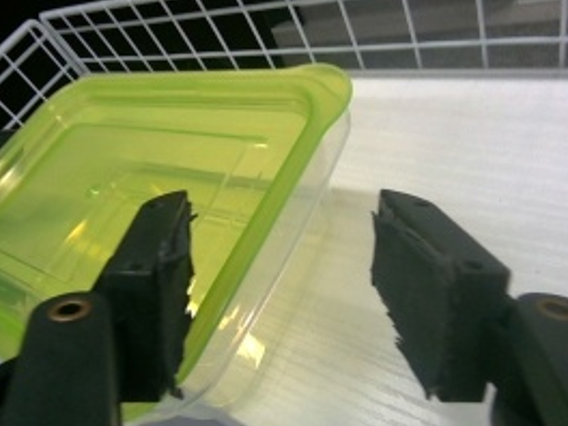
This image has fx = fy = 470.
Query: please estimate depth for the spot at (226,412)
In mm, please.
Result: 347 millimeters
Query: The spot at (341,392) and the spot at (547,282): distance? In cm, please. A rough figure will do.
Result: 15 centimeters
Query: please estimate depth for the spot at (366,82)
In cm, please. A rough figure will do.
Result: 51 centimeters
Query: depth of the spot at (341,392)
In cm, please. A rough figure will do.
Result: 32 centimeters
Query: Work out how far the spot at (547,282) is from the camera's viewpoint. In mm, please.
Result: 321 millimeters
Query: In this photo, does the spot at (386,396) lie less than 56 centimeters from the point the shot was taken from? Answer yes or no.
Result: Yes
